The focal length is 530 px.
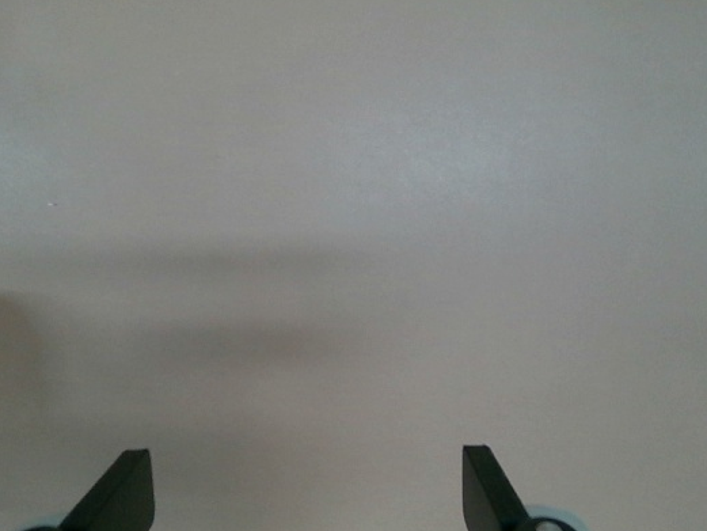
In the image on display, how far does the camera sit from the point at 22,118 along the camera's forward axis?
21.36 inches

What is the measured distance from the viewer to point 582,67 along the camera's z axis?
1.745 ft

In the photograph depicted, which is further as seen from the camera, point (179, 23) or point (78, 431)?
point (78, 431)

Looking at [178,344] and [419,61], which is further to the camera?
[178,344]

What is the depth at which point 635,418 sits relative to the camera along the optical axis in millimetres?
578

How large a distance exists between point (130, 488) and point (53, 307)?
0.512 m

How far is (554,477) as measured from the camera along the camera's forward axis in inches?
23.13

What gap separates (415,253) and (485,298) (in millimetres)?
88

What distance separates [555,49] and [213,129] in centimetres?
35.7

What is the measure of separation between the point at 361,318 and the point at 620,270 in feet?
0.914

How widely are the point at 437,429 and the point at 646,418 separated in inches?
9.02

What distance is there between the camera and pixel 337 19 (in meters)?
0.528

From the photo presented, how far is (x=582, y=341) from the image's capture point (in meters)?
0.568

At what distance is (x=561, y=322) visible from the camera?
565 millimetres

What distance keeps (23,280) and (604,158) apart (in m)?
0.633

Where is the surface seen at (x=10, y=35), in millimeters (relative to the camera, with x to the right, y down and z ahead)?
(-356, -238, 532)

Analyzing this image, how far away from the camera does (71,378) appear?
577mm

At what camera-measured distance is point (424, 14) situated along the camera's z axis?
52.7 cm

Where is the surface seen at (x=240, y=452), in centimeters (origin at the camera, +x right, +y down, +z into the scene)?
(-12.7, 21.1, 58.6)

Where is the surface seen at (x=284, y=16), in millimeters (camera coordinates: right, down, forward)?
(-70, -251, 528)

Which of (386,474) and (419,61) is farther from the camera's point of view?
(386,474)
